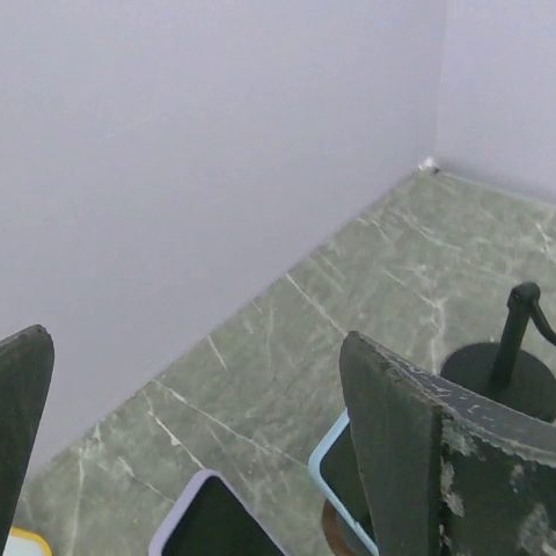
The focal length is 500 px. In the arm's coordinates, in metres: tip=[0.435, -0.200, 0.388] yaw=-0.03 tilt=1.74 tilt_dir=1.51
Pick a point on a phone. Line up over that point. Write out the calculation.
Phone: at (211, 527)
Going straight down, the gripper lands: below the picture
Gap right in the picture: about -0.049 m
Gap up in the picture: about 0.051 m
Picture right, in the arm's axes = (cos(yaw), sin(yaw)) = (cos(-0.03), sin(-0.03)) = (1.000, -0.030)
Picture up, in the arm's axes = (-sin(yaw), cos(yaw)) = (0.030, 1.000)
Move = gap right * picture right + gap up * picture up = -0.049 * (1.000, -0.030) + 0.051 * (0.030, 1.000) = (-0.047, 0.052) m
New position = tip + move = (0.435, -0.200) + (-0.047, 0.052) = (0.388, -0.148) m
Length of the move = sqrt((-0.047)^2 + 0.052^2) = 0.070 m
Lined up to begin with (within 0.02 m)? 0.070 >= 0.02, so no
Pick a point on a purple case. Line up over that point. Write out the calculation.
Purple case: at (194, 485)
Going straight down, the gripper lands: below the picture
Gap right in the picture: about -0.056 m
Gap up in the picture: about 0.069 m
Picture right, in the arm's axes = (cos(yaw), sin(yaw)) = (cos(-0.03), sin(-0.03)) = (1.000, -0.030)
Picture up, in the arm's axes = (-sin(yaw), cos(yaw)) = (0.030, 1.000)
Move = gap right * picture right + gap up * picture up = -0.056 * (1.000, -0.030) + 0.069 * (0.030, 1.000) = (-0.054, 0.071) m
New position = tip + move = (0.435, -0.200) + (-0.054, 0.071) = (0.381, -0.129) m
Length of the move = sqrt((-0.054)^2 + 0.071^2) = 0.089 m
Lined up to begin with (within 0.02 m)? 0.089 >= 0.02, so no
